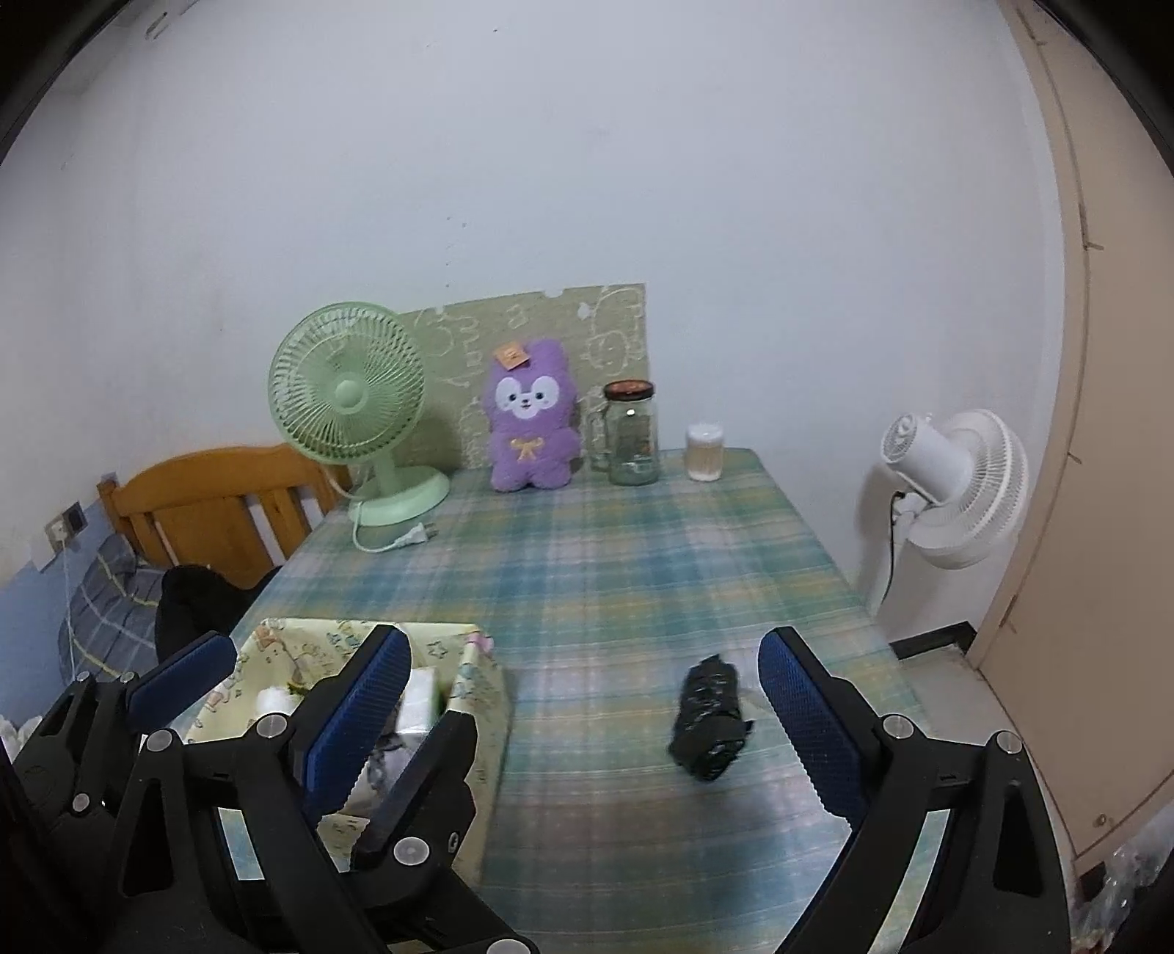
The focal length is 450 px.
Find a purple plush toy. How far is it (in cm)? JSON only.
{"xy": [527, 402], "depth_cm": 62.9}
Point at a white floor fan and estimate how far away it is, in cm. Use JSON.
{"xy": [963, 472], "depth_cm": 54.1}
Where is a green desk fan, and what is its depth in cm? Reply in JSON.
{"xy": [348, 369], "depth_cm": 48.3}
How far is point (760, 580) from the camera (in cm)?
43.9
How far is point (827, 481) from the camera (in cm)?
77.8
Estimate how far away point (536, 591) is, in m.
0.46
